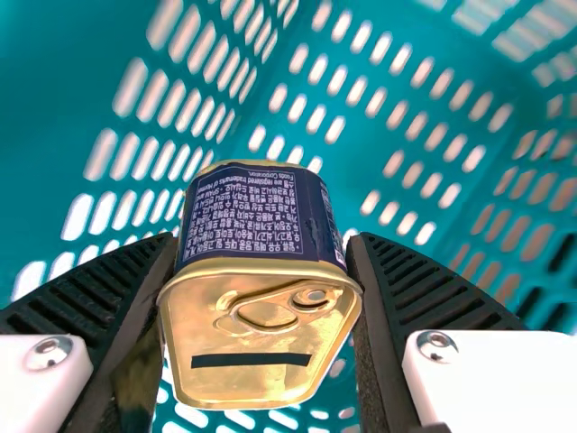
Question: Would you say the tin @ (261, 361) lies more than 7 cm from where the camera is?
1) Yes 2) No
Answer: 1) Yes

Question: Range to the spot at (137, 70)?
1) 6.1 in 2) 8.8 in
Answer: 1) 6.1 in

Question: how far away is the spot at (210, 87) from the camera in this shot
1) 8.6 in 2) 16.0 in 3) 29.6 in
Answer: 1) 8.6 in

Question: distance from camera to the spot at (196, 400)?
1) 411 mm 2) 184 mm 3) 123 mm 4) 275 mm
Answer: 3) 123 mm

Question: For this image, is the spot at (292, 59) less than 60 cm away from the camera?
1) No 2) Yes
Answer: 2) Yes

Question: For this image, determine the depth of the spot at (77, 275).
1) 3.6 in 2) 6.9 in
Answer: 1) 3.6 in

